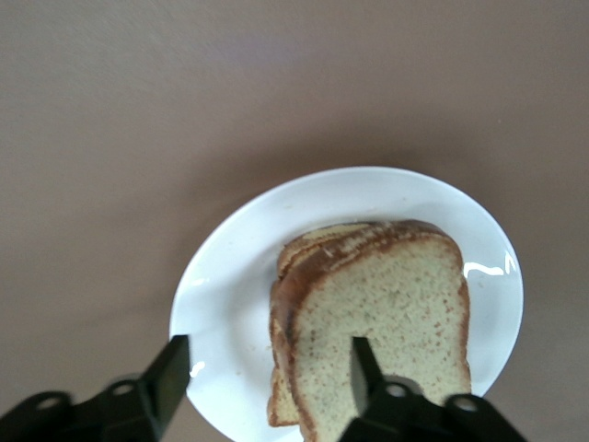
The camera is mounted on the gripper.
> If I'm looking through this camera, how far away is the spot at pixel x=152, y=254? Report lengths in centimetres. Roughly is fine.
The depth is 23 centimetres.
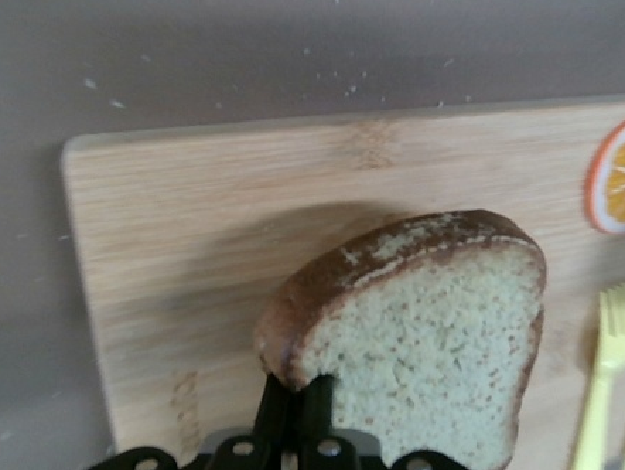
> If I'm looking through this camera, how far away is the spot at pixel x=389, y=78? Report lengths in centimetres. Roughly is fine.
The depth is 20 centimetres.
